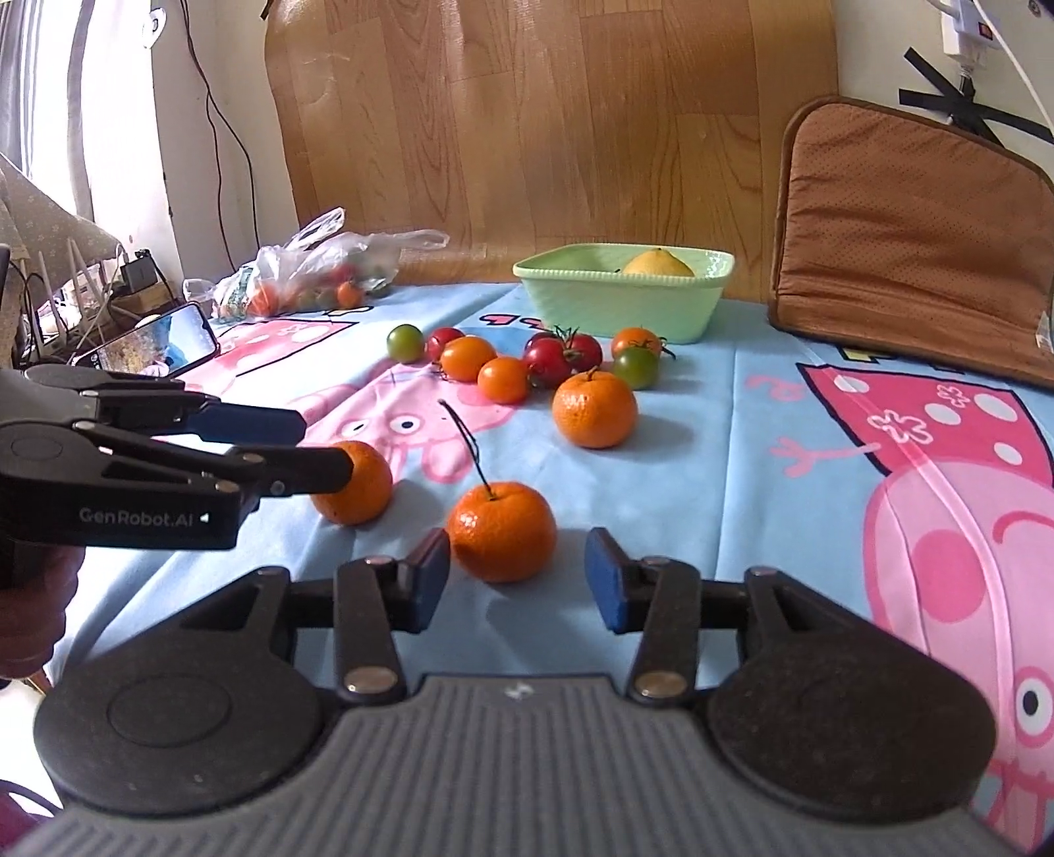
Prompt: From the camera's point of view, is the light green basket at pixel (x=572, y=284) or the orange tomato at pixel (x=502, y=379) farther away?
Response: the light green basket

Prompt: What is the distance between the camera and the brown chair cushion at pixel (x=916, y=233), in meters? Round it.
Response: 0.35 meters

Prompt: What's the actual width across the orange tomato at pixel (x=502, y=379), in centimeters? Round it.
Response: 3 centimeters

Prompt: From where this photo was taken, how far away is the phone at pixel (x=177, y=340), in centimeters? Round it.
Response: 42 centimeters

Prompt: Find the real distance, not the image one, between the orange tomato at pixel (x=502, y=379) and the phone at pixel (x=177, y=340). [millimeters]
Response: 376 millimeters

